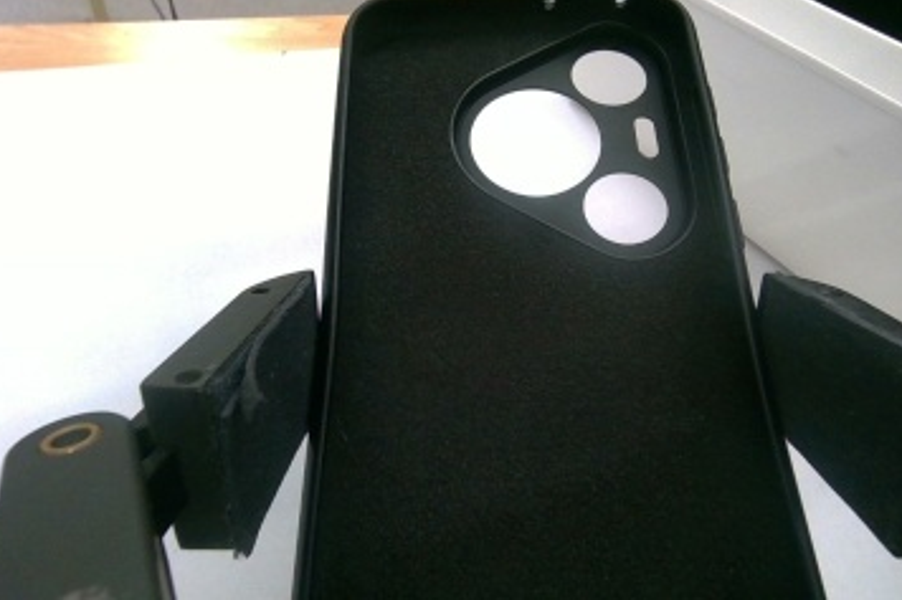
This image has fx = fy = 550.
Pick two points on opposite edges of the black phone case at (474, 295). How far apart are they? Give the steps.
Actual size ≈ 6.9 cm
Opposite edges: (324, 295), (747, 297)
Apparent size = √((747 − 324)² + (297 − 295)²) = 423 px
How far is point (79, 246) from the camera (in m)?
0.21
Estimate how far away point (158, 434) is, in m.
0.06
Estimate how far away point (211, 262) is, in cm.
21.8
